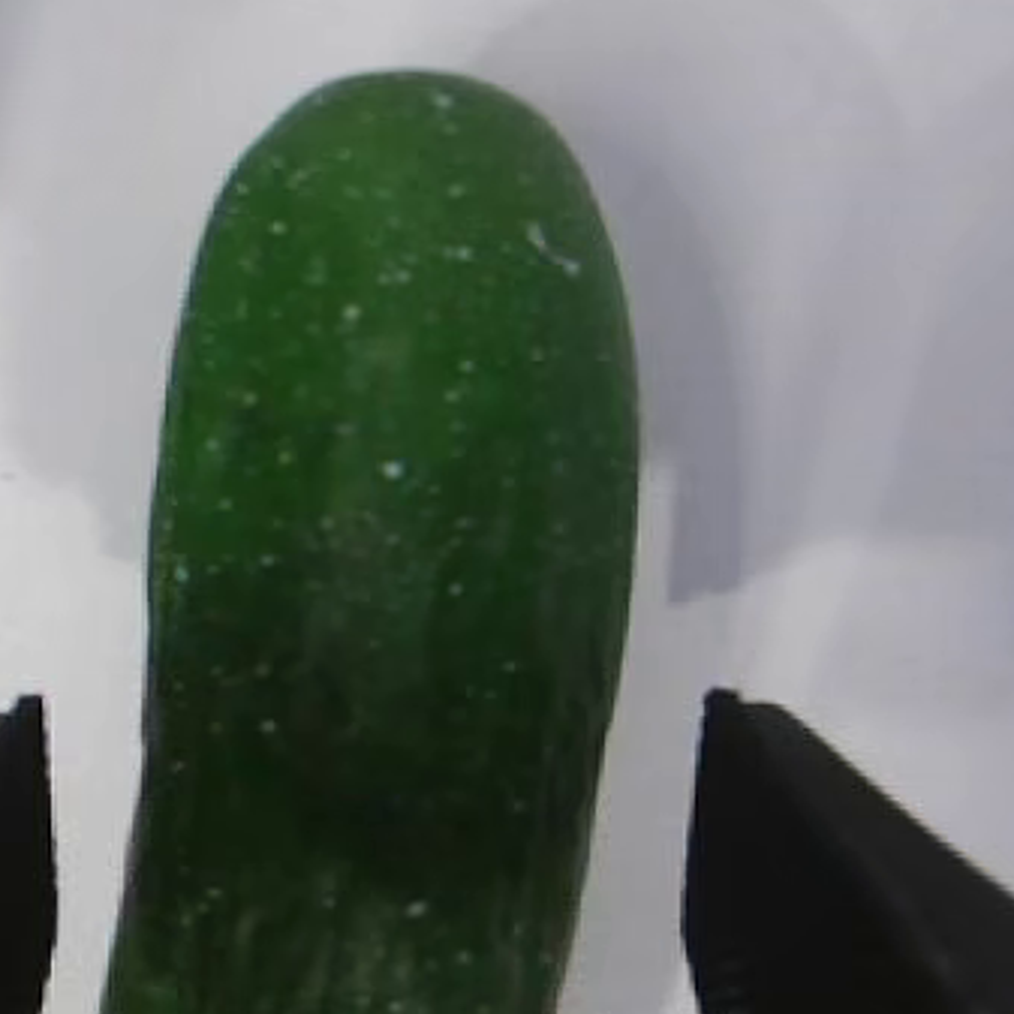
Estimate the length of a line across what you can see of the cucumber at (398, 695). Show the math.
Physical size ≈ 4.0 cm
Opposite edges: (149, 661), (608, 725)
Size in the image = sqrt((608 - 149)^2 + (725 - 661)^2) = 463 px
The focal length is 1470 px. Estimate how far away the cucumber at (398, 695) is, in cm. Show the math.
Distance = focal length * physical size / size in the image = 1470 * 4.0 / 463 = 12.7 cm
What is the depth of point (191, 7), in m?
0.157
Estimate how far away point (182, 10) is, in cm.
15.7
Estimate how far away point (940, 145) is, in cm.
15.2
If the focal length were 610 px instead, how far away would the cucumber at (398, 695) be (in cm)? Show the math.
Distance = focal length * physical size / size in the image = 610 * 4.0 / 463 = 5.3 cm
